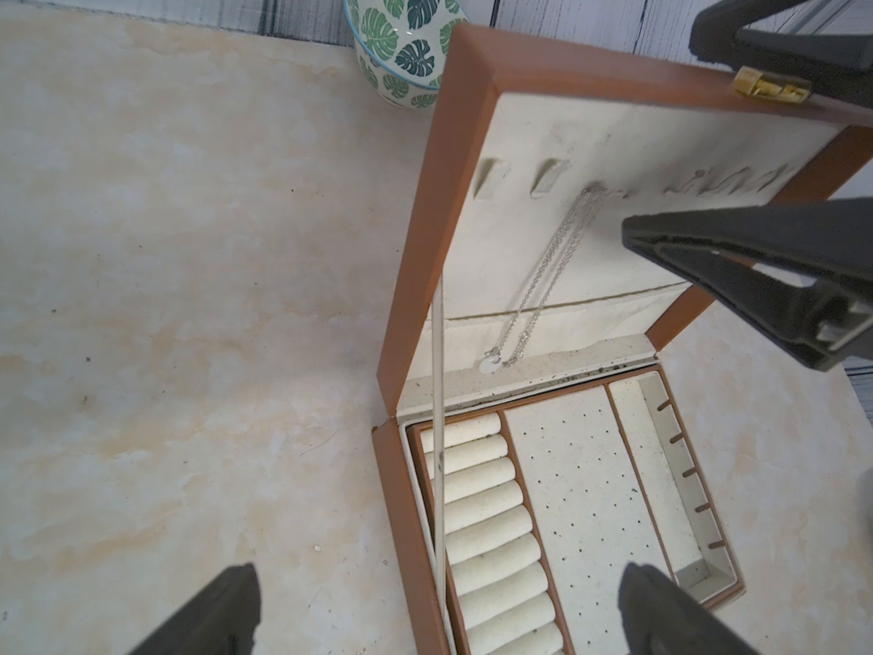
1. Which one is less far from the gripper tips: the lid at (x=557, y=118) or the small pale pendant?
lid
